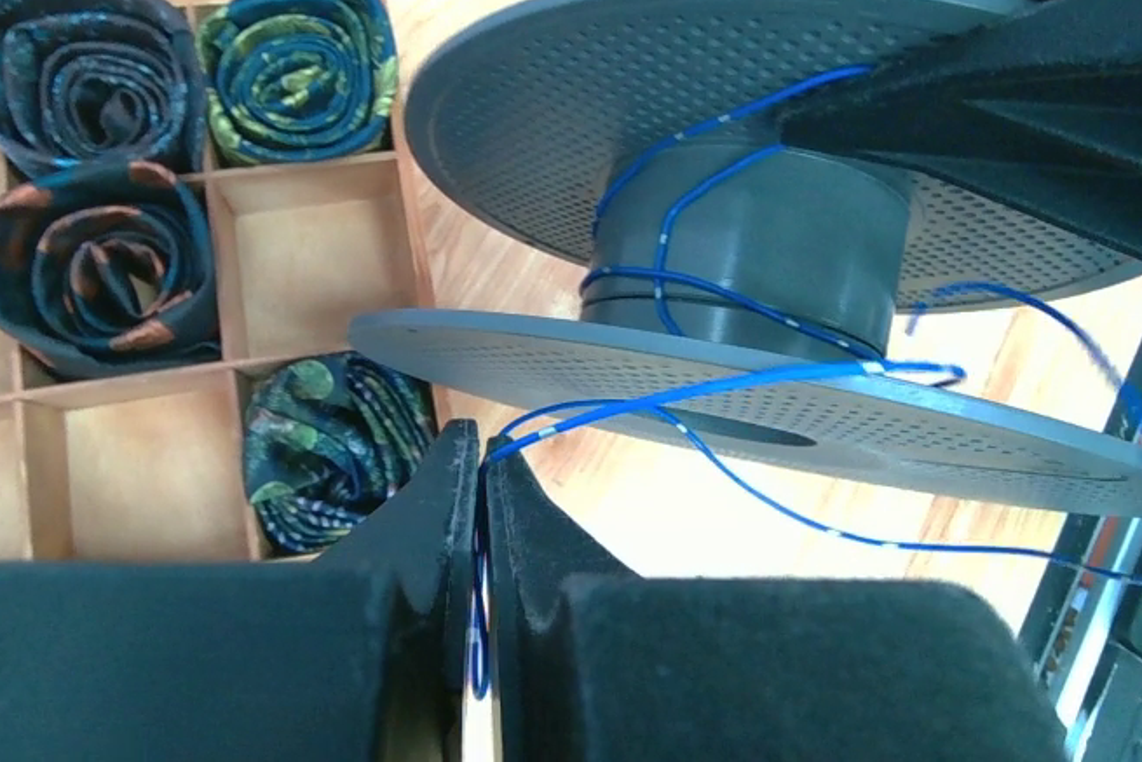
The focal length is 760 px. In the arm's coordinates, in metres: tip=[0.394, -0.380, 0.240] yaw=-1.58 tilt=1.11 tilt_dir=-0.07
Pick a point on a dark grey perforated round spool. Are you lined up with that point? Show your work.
Dark grey perforated round spool: at (588, 72)
Going straight down, the gripper lands at: (434, 493)
Gap right in the picture ≈ 0.020 m
Gap up in the picture ≈ 0.077 m
Picture right, in the arm's axes = (cos(yaw), sin(yaw)) = (cos(-1.58), sin(-1.58)) = (-0.009, -1.000)
Picture up, in the arm's axes = (-sin(yaw), cos(yaw)) = (1.000, -0.009)
Move = gap right × picture right + gap up × picture up = 0.020 × (-0.009, -1.000) + 0.077 × (1.000, -0.009) = (0.077, -0.021) m
New position = tip + move = (0.394, -0.380) + (0.077, -0.021) = (0.471, -0.401) m
Distance to move = √(0.077² + (-0.021)²) = 0.080 m
Lined up (within 0.02 m)? 0.080 ≥ 0.02, so no
